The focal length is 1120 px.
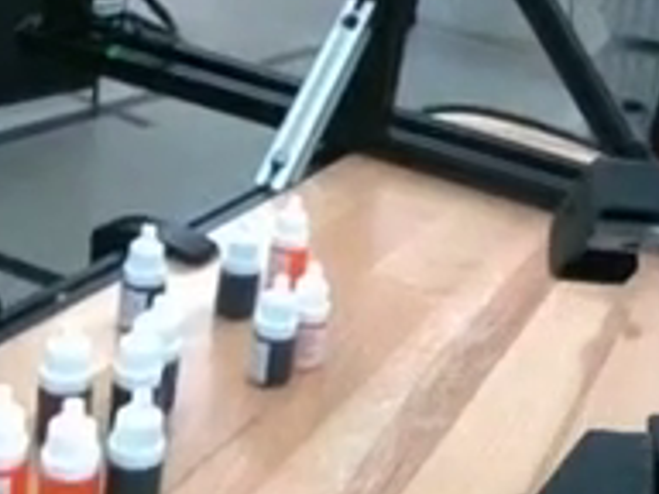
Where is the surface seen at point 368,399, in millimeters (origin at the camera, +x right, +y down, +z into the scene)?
(19, 67, 496)

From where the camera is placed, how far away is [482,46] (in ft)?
11.091

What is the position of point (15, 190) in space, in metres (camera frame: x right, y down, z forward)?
(-0.690, -0.127, 2.704)

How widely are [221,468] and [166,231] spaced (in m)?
0.208

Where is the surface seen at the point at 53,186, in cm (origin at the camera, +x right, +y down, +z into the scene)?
(-62.1, -13.8, 275.8)

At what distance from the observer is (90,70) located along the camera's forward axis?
35.13 inches

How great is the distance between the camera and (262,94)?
83.5 centimetres

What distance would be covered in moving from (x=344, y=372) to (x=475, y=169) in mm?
300

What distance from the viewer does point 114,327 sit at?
526mm

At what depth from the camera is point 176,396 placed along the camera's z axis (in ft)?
1.572

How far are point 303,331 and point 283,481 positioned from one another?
0.283 feet

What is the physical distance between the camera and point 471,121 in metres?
0.855

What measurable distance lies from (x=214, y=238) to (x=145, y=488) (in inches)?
9.94

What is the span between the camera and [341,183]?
2.439 feet

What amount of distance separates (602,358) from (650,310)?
0.270 ft

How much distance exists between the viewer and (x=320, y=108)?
74.0 centimetres

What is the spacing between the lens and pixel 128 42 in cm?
88.0

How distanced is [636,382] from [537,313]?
7.7 centimetres
